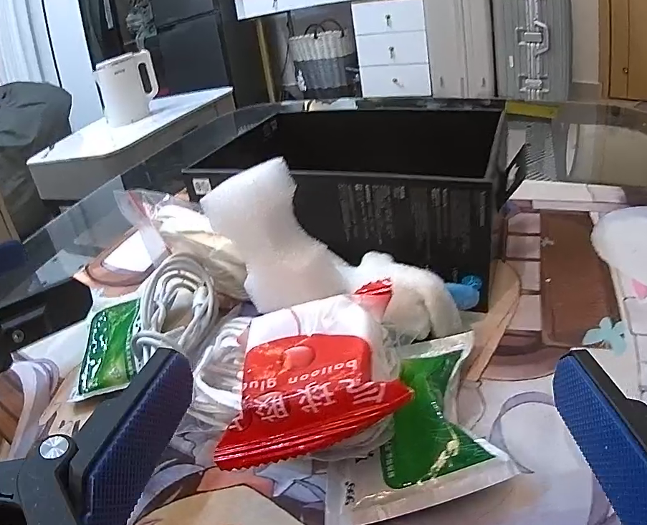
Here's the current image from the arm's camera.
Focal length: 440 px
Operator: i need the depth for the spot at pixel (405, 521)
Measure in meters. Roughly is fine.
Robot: 0.13 meters
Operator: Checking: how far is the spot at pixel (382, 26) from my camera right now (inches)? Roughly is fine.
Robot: 70 inches
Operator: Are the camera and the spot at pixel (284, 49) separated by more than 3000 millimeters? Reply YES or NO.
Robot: NO
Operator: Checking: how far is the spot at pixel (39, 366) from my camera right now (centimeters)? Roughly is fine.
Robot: 23 centimeters
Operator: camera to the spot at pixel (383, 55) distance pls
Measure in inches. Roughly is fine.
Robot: 73 inches
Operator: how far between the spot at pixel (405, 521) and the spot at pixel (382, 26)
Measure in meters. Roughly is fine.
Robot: 2.01 meters
